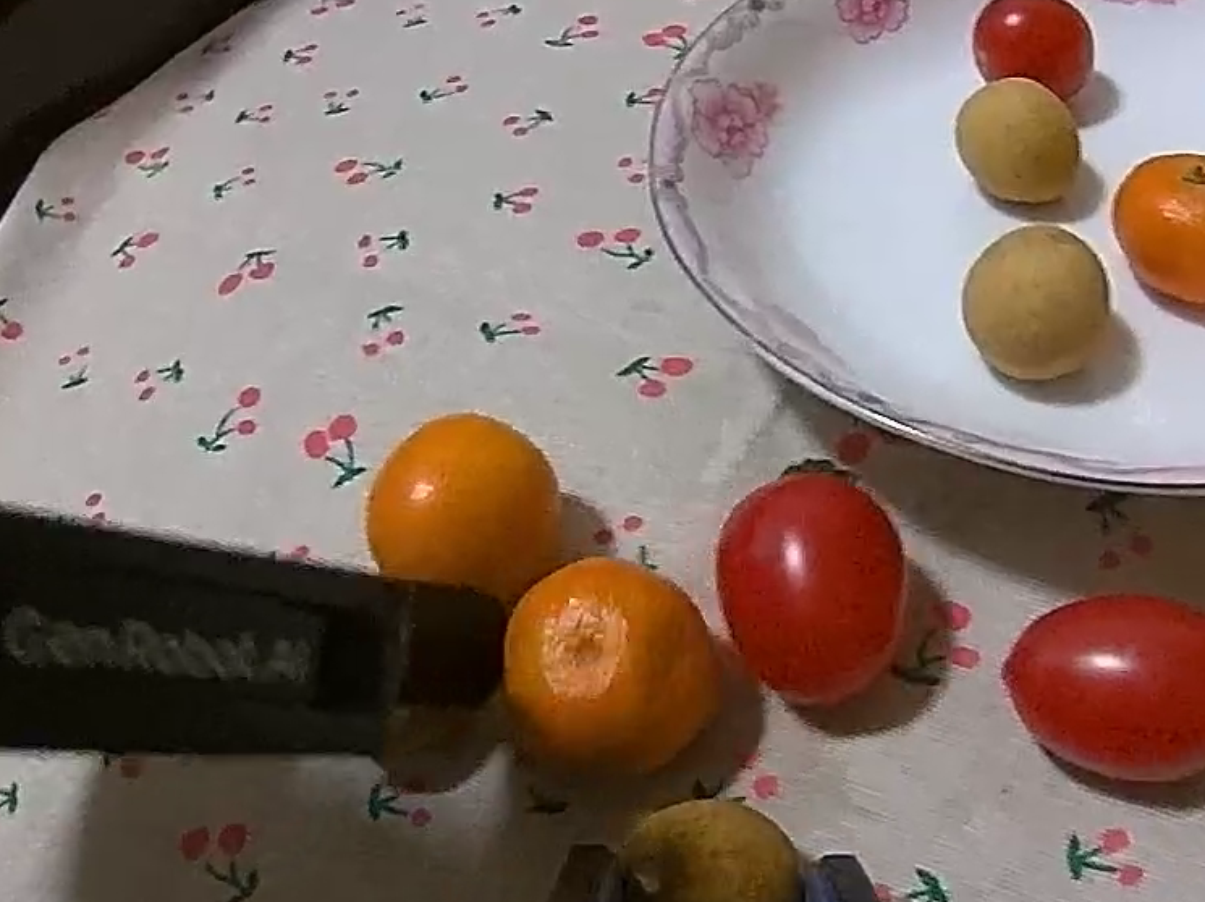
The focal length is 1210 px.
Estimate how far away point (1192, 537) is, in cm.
20.2
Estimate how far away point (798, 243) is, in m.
0.241
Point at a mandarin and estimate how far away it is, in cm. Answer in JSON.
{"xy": [608, 649], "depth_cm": 18.0}
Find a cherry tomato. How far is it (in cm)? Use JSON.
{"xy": [806, 568], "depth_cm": 18.1}
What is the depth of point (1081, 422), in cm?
21.0
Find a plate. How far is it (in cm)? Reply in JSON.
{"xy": [824, 210], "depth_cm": 24.8}
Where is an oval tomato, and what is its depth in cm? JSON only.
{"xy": [1129, 686], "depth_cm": 16.7}
